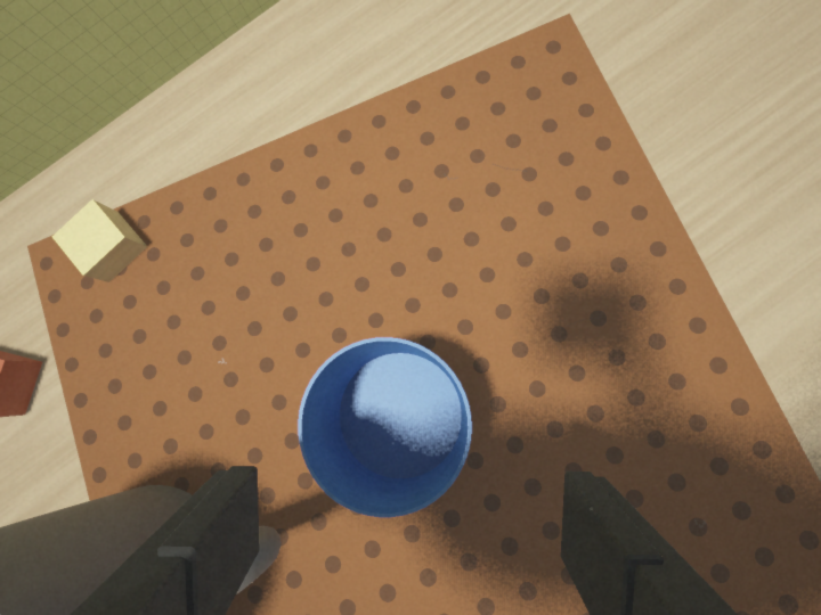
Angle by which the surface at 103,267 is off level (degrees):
89 deg
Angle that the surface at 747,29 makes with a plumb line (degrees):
90 deg
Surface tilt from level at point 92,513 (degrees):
88 deg
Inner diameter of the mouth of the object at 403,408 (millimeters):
52 mm
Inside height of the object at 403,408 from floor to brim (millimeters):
40 mm
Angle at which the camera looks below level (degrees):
79 deg
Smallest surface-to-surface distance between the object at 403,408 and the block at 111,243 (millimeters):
112 mm
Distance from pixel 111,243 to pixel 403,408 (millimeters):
142 mm
